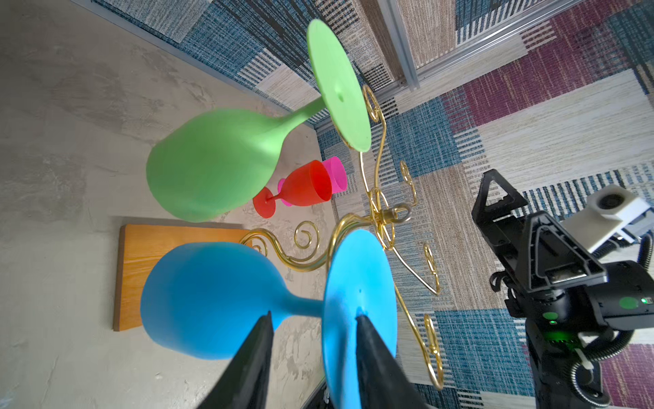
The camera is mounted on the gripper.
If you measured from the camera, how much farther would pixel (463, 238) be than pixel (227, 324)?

22.2 inches

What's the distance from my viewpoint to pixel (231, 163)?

6.3 inches

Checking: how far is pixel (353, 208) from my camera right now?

35.5 inches

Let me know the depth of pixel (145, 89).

15.1 inches

